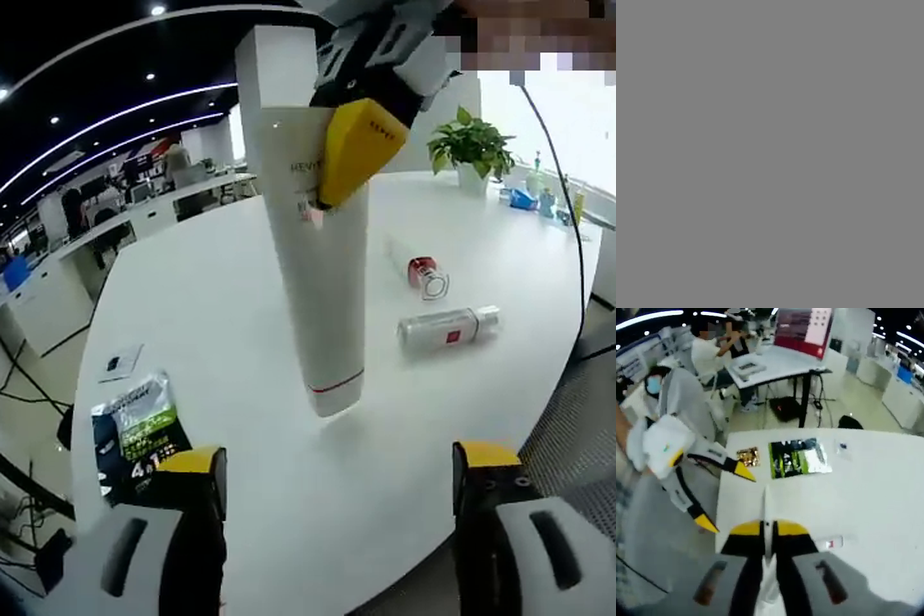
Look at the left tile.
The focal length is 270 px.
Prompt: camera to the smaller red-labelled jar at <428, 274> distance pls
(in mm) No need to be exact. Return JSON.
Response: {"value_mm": 316}

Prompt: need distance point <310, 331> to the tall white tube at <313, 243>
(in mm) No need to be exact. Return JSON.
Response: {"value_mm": 51}

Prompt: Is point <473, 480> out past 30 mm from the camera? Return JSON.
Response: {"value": true}

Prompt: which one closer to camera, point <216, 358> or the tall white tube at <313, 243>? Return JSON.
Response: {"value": "tall white tube at <313, 243>"}

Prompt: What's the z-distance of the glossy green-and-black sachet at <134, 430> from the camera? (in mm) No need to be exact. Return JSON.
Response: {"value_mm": 211}

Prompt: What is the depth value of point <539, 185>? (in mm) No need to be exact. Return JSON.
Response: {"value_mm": 745}

